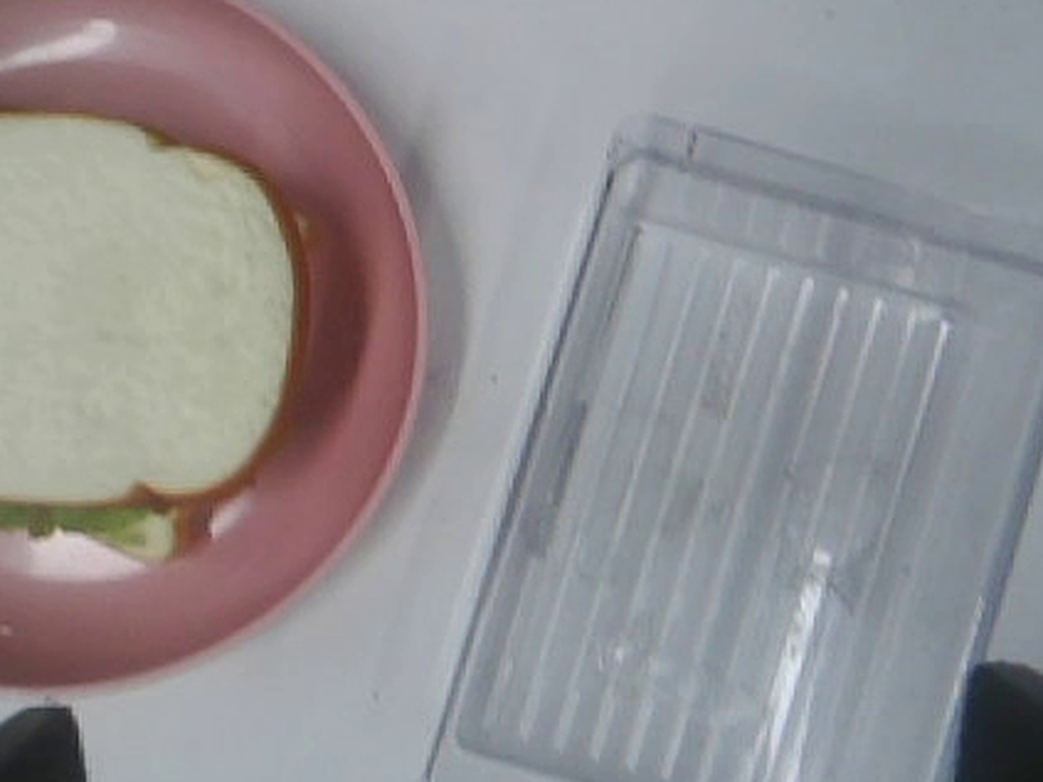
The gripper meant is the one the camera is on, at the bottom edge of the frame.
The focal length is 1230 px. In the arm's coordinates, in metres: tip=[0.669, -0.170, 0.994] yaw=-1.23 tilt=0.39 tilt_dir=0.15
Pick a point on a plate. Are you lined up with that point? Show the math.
Plate: at (48, 30)
Where the gripper would land: (414, 574)
Offset right in the image ~ -0.106 m
Offset up in the image ~ 0.154 m
Image right, in the arm's axes = (cos(yaw), sin(yaw)) = (cos(-1.23), sin(-1.23)) = (0.334, -0.942)
Image up, in the arm's axes = (-sin(yaw), cos(yaw)) = (0.942, 0.334)
Move = offset right * image right + offset up * image up = -0.106 * (0.334, -0.942) + 0.154 * (0.942, 0.334) = (0.110, 0.151) m
Target = tip + move = (0.669, -0.170) + (0.110, 0.151) = (0.779, -0.019) m
Length of the move = sqrt(0.110**2 + 0.151**2) = 0.187 m
Lined up (within 0.02 m)? 0.187 >= 0.02, so no
